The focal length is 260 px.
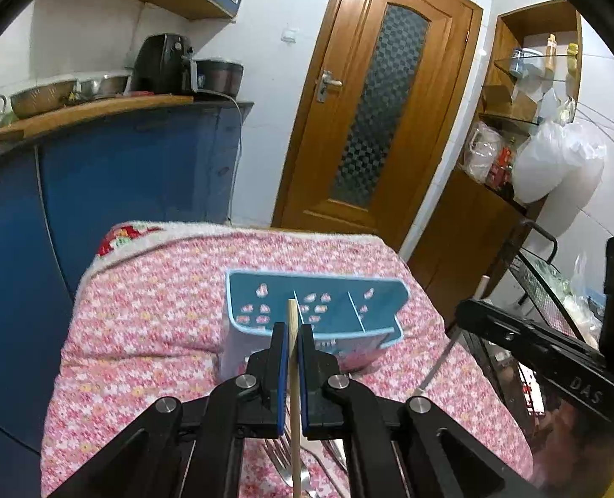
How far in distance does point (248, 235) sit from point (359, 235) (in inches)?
9.91

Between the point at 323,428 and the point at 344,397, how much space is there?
12 millimetres

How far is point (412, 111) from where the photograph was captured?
1234 millimetres

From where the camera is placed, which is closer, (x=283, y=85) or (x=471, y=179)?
(x=471, y=179)

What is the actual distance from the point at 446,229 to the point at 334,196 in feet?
2.230

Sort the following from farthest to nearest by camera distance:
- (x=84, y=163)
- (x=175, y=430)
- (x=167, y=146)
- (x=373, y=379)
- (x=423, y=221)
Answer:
(x=423, y=221) > (x=167, y=146) > (x=84, y=163) > (x=373, y=379) > (x=175, y=430)

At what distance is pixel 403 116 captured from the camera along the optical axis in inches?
49.45

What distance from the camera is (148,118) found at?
1.769 feet

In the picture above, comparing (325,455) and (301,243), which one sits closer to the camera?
(325,455)

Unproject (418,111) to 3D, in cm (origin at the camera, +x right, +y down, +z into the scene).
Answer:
(63.0, -78.5, 122.7)

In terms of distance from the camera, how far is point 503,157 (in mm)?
895

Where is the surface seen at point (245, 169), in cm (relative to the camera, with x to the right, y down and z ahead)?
(-36.8, -49.0, 150.4)

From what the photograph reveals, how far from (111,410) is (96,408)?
0.017 metres

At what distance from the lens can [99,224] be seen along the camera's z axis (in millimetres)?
484

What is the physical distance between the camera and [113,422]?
0.494ft

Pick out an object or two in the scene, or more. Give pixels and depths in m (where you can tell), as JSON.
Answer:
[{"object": "pale wooden chopstick", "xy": [294, 406]}, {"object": "teal plastic three-compartment utensil caddy", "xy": [319, 309], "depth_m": 0.278}, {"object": "pink floral tablecloth", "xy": [149, 322], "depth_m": 0.259}]

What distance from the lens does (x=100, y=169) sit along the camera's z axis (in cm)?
43.3

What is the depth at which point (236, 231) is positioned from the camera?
0.446 m
